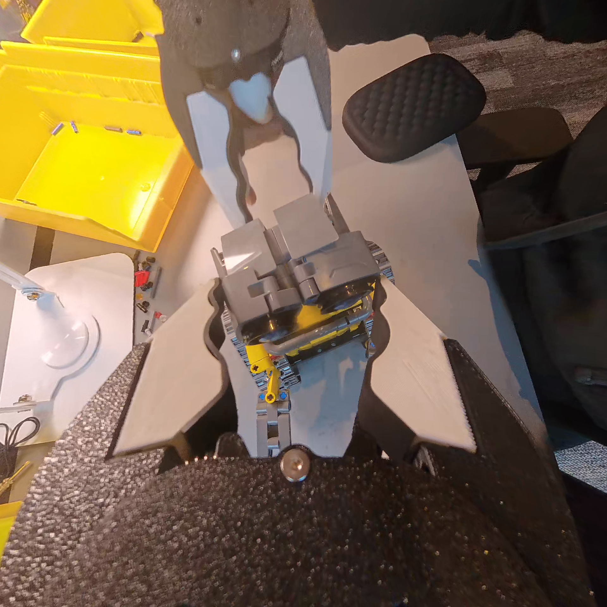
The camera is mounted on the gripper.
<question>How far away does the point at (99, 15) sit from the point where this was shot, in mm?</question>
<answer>That's 397 mm.</answer>
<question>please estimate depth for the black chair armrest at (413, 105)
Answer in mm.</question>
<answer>I'd estimate 341 mm.</answer>
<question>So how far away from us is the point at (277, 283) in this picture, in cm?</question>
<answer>It's about 12.4 cm away.</answer>
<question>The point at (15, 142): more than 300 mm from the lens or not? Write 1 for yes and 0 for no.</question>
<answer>1</answer>
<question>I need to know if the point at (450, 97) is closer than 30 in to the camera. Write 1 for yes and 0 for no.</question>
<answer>1</answer>
